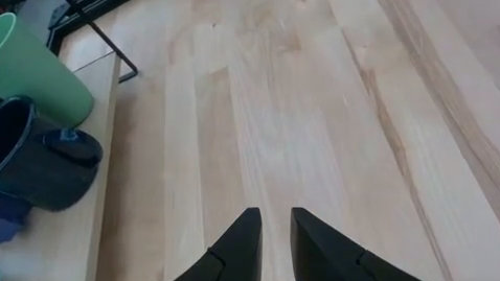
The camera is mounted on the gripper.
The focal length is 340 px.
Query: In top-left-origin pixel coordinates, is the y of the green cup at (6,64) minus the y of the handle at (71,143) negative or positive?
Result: negative
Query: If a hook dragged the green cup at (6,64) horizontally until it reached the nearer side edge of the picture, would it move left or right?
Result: left
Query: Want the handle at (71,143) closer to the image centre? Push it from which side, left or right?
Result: left
